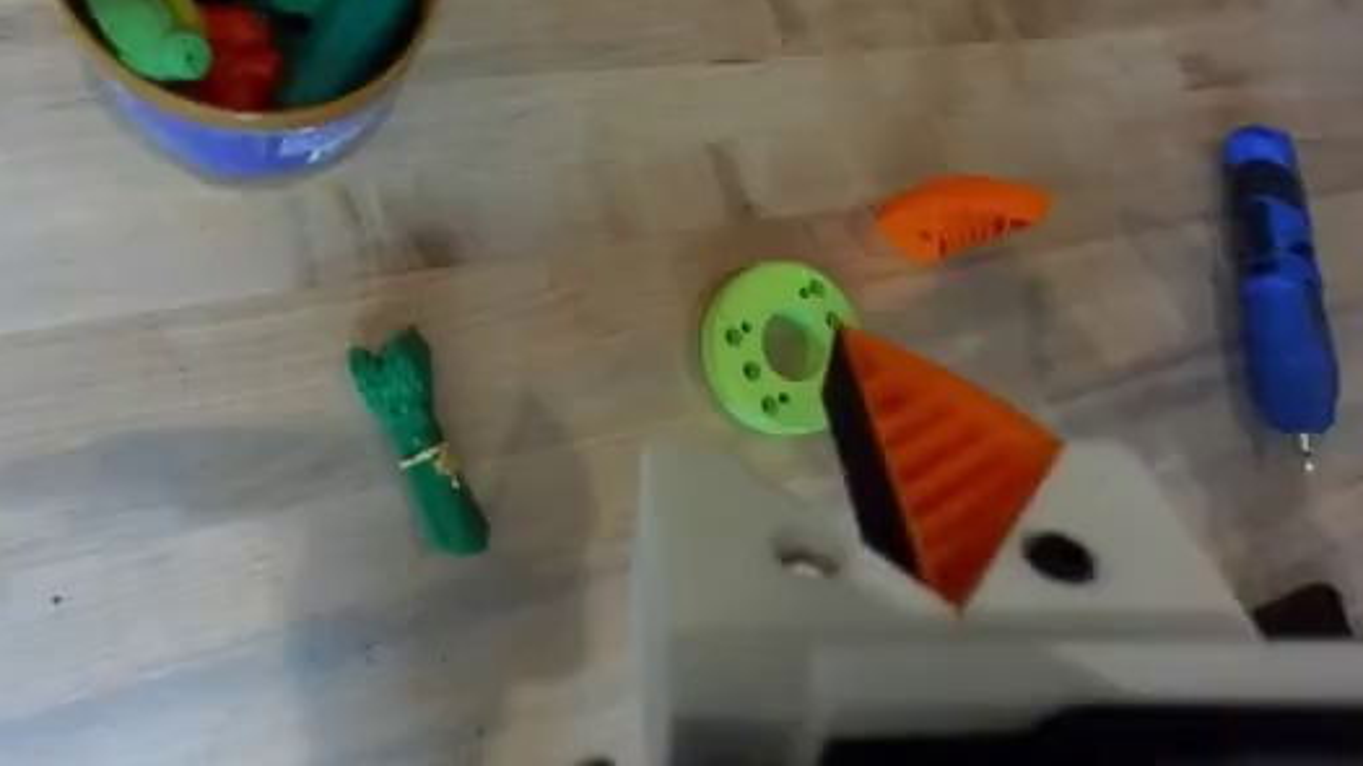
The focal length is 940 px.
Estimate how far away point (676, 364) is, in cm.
47.7
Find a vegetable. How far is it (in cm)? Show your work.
Location: (421, 447)
Edges: (382, 339), (455, 555)
Size in the image = sqrt((455 - 382)^2 + (555 - 339)^2) = 228 px
Physical size: about 9.7 cm
Distance from the camera = focal length * physical size / size in the image = 940 * 9.7 / 228 = 40.0 cm
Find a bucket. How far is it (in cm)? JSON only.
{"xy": [253, 141], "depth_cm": 35.1}
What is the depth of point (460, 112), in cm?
46.1
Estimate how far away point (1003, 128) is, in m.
0.588
